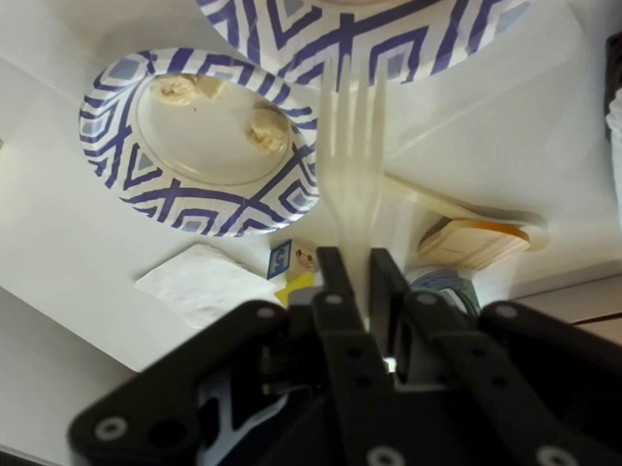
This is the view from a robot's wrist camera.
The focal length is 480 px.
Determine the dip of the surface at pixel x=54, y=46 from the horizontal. 1 deg
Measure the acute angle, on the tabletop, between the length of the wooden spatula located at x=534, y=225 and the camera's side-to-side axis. 19 deg
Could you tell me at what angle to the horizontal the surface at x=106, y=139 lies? 64 deg
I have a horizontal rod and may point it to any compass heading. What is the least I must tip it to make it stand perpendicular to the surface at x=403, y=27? 32 deg
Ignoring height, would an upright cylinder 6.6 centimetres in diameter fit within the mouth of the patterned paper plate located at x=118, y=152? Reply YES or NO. YES
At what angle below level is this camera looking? 36 deg
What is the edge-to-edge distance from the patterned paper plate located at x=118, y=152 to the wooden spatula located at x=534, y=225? 5.1 centimetres
